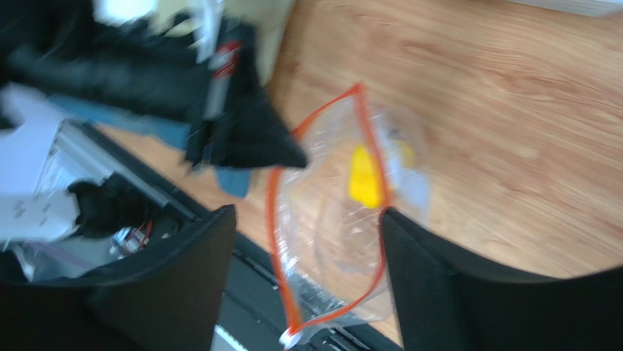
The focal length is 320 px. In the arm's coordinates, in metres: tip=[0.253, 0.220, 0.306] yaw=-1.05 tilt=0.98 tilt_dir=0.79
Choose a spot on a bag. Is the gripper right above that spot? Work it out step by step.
Bag: at (364, 175)
Where the gripper would land: (390, 196)
Offset right in the image: about -0.029 m
Offset up in the image: about 0.027 m
Image right, in the arm's axes = (cos(yaw), sin(yaw)) = (cos(-1.05), sin(-1.05)) = (0.498, -0.867)
Image up, in the arm's axes = (-sin(yaw), cos(yaw)) = (0.867, 0.498)
Move = offset right * image right + offset up * image up = -0.029 * (0.498, -0.867) + 0.027 * (0.867, 0.498) = (0.009, 0.039) m
Goal = tip + move = (0.253, 0.220) + (0.009, 0.039) = (0.262, 0.259) m
Distance to move = sqrt(0.009^2 + 0.039^2) = 0.040 m
Lined up (within 0.02 m)? 0.040 >= 0.02, so no
